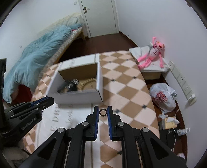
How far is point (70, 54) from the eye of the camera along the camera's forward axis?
5.043 ft

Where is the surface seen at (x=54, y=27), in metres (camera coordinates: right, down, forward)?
(-1.389, -1.702, 1.446)

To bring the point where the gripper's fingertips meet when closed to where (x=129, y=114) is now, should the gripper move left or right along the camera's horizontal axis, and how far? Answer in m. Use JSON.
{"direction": "right", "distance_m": 0.075}

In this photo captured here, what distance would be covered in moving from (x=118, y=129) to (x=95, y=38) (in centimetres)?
235.1

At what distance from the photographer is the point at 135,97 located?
237mm

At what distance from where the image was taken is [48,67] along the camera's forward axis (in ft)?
1.84

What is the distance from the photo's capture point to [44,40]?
4.069ft

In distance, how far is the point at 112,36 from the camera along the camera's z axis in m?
1.85

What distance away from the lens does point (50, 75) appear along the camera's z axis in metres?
0.40

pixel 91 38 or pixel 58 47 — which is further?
pixel 91 38

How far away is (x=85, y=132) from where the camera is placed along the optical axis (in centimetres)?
6.6

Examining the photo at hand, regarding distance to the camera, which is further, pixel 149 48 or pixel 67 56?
pixel 67 56

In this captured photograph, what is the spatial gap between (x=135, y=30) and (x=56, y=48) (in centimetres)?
122.5

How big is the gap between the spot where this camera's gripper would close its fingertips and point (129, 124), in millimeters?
114

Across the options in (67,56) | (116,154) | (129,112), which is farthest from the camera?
(67,56)

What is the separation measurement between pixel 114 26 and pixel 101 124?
2.53 metres

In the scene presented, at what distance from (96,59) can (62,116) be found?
0.32 m

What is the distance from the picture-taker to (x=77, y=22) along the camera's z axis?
1.49 m

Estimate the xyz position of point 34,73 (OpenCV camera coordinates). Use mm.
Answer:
(-462, -95, 389)

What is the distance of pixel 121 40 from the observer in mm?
1609

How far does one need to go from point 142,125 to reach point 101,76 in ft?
0.66

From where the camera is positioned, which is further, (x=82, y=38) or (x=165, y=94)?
(x=82, y=38)

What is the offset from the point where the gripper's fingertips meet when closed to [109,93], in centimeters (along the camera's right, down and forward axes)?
(2.1, -1.8, 13.5)

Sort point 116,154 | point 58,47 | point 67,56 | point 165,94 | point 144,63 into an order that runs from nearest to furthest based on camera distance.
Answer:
point 116,154 < point 165,94 < point 144,63 < point 58,47 < point 67,56

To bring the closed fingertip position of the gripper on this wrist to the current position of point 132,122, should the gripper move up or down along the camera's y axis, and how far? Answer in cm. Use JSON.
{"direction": "down", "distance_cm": 5.7}

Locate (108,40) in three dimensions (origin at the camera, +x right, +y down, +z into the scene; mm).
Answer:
(134, -1176, 1708)

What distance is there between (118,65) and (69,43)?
103.2 cm
